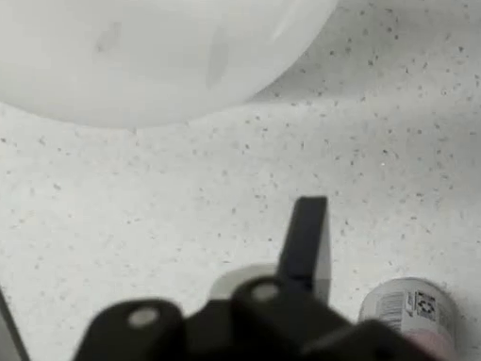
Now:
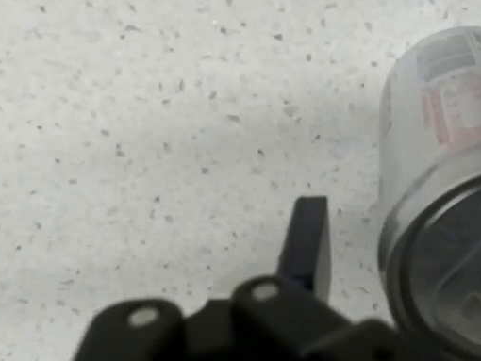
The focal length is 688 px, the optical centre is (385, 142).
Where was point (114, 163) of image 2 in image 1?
hidden
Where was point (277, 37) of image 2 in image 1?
hidden
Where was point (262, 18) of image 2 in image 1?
hidden
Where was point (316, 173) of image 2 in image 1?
hidden
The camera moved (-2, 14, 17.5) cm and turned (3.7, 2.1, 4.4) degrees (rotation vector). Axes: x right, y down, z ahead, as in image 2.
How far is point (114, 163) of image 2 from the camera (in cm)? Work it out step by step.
In image 1: hidden, so can't triangulate
Depth by eye ≈ 23.9 cm
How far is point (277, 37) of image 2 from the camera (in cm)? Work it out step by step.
In image 1: hidden, so can't triangulate
Depth by eye ≈ 22.2 cm
